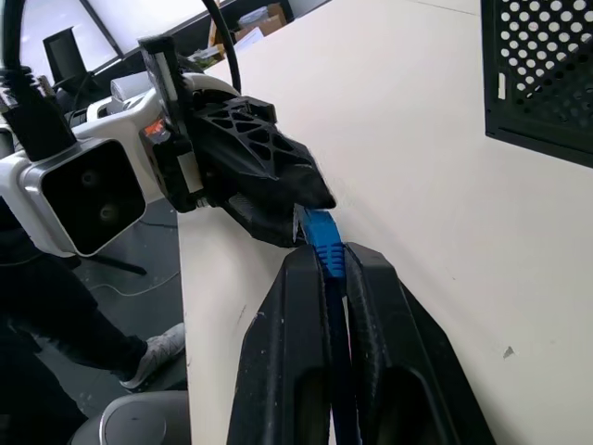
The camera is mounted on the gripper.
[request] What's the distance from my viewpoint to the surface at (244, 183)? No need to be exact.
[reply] 127 millimetres.
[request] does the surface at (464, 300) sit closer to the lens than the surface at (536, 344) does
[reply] No.
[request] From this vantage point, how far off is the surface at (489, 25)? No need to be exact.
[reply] 203 millimetres.
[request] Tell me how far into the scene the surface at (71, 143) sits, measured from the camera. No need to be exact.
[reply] 152 millimetres.
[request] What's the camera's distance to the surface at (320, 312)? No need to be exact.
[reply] 67 millimetres.
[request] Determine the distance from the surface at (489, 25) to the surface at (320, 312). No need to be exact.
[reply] 215 millimetres.
